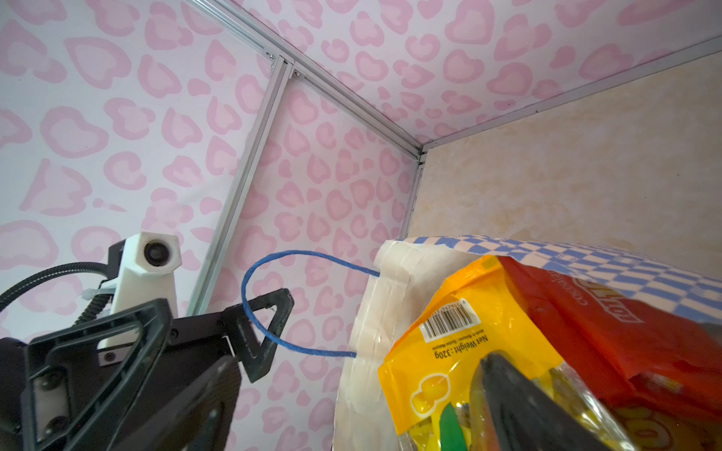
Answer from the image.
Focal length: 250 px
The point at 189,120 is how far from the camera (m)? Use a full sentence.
The point at 189,120 sits 0.463 m from the camera.
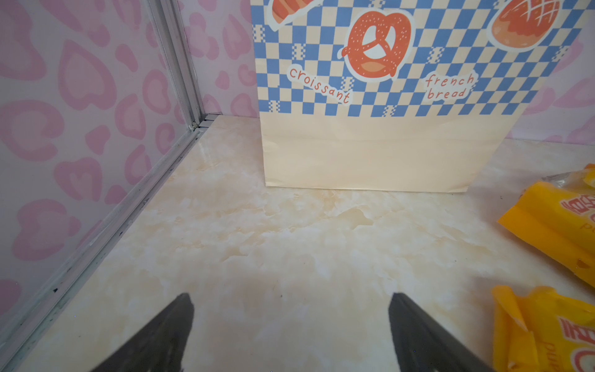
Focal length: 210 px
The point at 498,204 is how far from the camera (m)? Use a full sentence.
The point at 498,204 sits 0.274 m from the camera.
